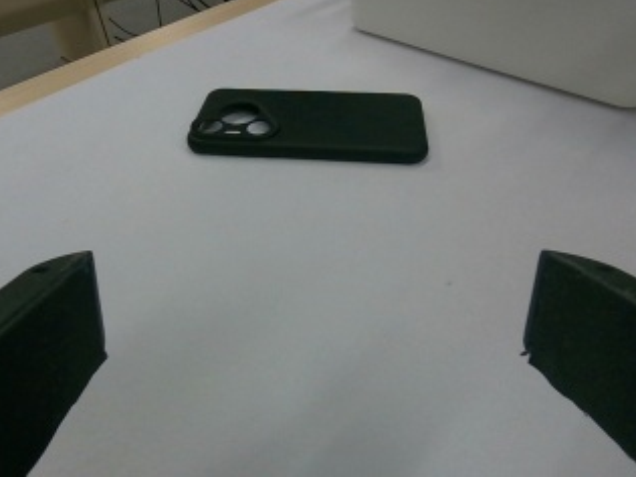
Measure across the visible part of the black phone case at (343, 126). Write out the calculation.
Real span ≈ 16.5 cm
Edge pixels: (193, 122), (425, 129)
Apparent span = √((425 − 193)² + (129 − 122)²) = 232 px
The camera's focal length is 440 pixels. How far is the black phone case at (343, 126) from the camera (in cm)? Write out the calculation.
Distance from the camera = focal length × real span ÷ apparent span = 440 × 16.5 ÷ 232 = 31.3 cm
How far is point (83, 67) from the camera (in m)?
0.455
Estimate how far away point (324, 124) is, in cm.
31.2
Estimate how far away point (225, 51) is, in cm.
42.5
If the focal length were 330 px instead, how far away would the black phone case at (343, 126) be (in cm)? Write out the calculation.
Distance from the camera = focal length × real span ÷ apparent span = 330 × 16.5 ÷ 232 = 23.5 cm
